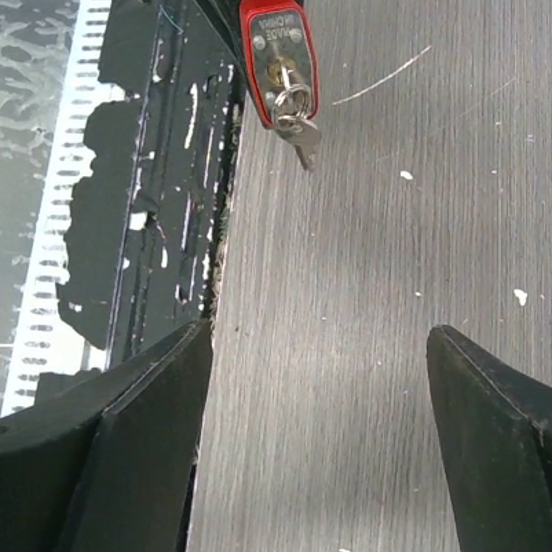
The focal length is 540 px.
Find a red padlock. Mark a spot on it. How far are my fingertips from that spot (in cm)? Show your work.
Where the fingertips would meet: pixel (317, 335), depth ≈ 14.9 cm
Red padlock: pixel (276, 36), depth ≈ 14.9 cm
Ahead = object depth - fingertip depth = 14.9 - 14.9 = 0.0 cm
Right of the fingertips ≈ -1.2 cm
Down from the fingertips ≈ -8.2 cm
Total distance = sqrt(ahead^2 + right^2 + down^2) = sqrt(0.0^2 + (-1.2)^2 + (-8.2)^2) = 8.3 cm
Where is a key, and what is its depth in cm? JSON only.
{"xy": [300, 132], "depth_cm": 16.2}
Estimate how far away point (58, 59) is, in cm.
40.1
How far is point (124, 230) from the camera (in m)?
0.367
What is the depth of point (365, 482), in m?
0.320
